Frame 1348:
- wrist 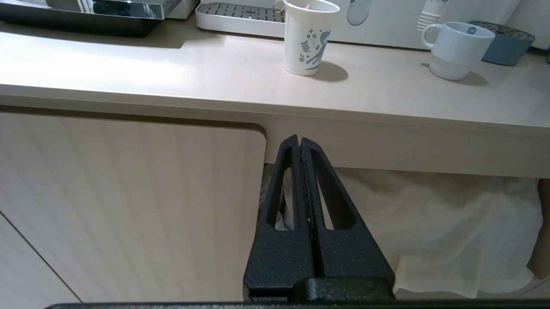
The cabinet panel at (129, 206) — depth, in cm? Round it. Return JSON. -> {"value_cm": 45}
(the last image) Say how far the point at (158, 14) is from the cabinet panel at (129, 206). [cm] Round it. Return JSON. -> {"value_cm": 30}
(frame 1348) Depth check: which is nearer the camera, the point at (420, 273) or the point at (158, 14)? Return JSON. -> {"value": "point at (158, 14)"}
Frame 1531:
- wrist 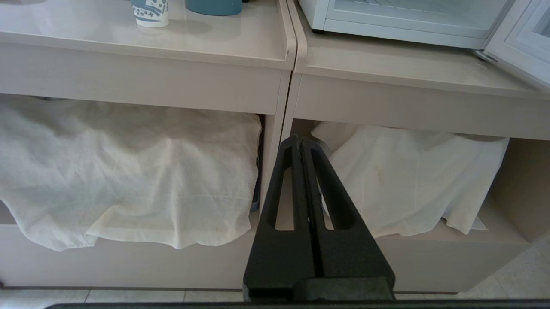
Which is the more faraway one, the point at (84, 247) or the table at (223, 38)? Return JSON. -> {"value": "point at (84, 247)"}
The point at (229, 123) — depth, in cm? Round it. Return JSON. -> {"value_cm": 75}
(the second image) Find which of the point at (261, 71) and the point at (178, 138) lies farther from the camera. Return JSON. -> {"value": "point at (178, 138)"}
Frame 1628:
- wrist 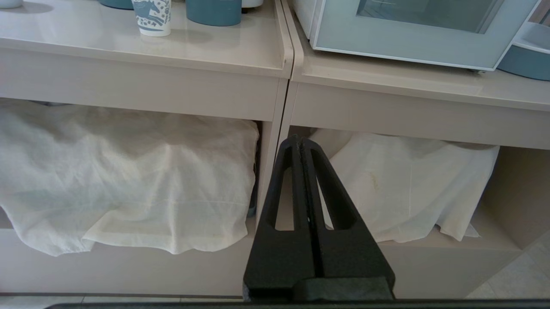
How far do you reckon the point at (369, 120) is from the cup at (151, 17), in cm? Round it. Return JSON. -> {"value_cm": 42}
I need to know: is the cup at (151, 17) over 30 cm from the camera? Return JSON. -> {"value": true}
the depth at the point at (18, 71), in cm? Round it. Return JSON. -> {"value_cm": 43}
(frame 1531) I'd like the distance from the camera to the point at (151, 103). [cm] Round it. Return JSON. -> {"value_cm": 48}
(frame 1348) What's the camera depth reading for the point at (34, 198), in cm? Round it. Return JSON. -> {"value_cm": 42}
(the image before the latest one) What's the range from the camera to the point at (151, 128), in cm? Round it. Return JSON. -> {"value_cm": 71}
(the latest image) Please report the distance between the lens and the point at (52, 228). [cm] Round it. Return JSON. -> {"value_cm": 71}
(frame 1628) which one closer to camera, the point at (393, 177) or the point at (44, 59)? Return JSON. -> {"value": "point at (44, 59)"}
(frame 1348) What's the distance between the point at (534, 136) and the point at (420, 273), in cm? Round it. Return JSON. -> {"value_cm": 46}
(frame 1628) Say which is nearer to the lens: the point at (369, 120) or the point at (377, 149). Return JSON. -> {"value": "point at (369, 120)"}
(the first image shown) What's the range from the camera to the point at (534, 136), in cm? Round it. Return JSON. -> {"value_cm": 40}
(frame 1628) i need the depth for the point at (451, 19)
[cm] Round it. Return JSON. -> {"value_cm": 50}
